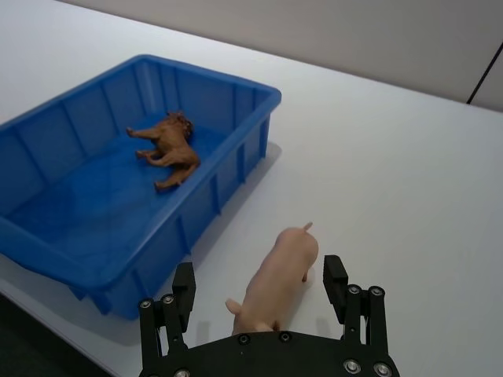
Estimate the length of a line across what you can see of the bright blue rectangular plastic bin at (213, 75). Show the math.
Actual size: about 18.1 cm
Edges: (49, 101), (207, 225)
Size in pixels = sqrt((207 - 49)^2 + (225 - 101)^2) = 201 px
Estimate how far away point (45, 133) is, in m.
0.276
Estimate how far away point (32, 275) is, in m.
0.236
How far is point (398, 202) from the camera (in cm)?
30.4
